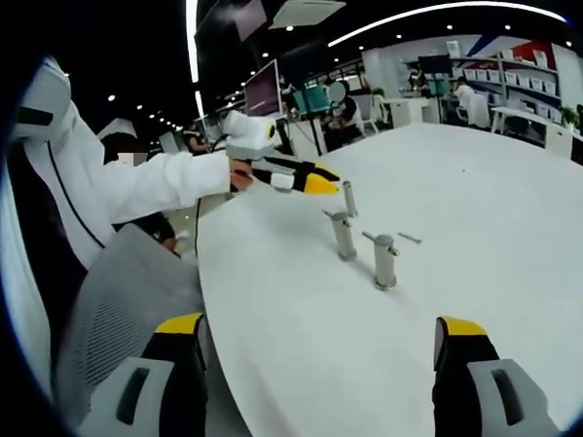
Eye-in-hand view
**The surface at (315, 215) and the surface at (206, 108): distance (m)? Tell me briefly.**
Just about 5.13 meters.

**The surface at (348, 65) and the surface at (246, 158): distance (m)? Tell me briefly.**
Just about 5.19 meters.

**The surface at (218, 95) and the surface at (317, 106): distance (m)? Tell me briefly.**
Just about 3.68 meters.

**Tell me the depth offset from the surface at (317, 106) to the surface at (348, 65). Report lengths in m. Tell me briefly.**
It's 2.04 meters deeper.

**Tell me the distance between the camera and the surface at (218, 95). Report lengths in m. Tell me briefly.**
Somewhere near 4.14 meters.

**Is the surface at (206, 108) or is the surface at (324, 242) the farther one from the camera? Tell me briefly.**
It would be the surface at (206, 108).

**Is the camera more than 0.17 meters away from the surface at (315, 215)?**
yep

